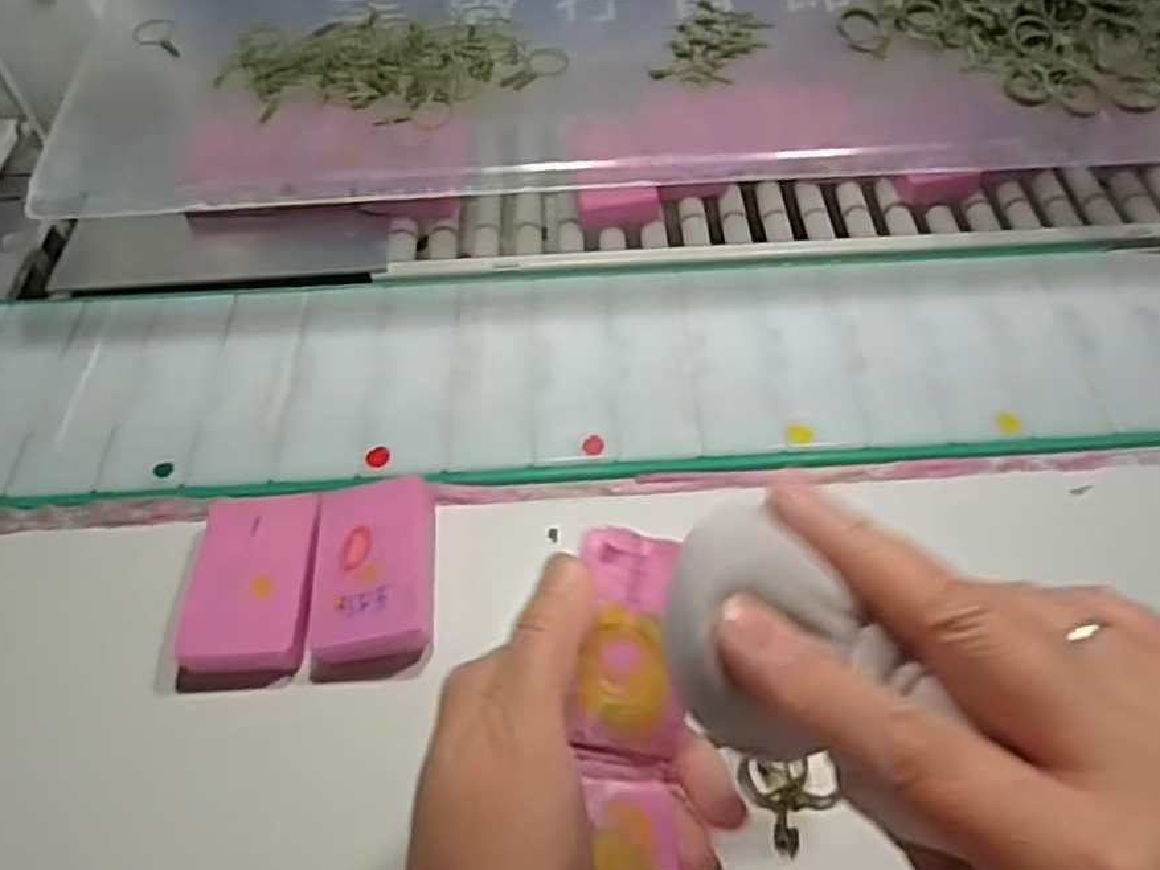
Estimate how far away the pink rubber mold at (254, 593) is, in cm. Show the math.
Edges: (254, 498), (233, 688)
Physical size: about 7.6 cm
Size in the image = sqrt((254 - 233)^2 + (688 - 498)^2) = 191 px
Focal length: about 940 px
Depth = focal length * physical size / size in the image = 940 * 7.6 / 191 = 37.4 cm
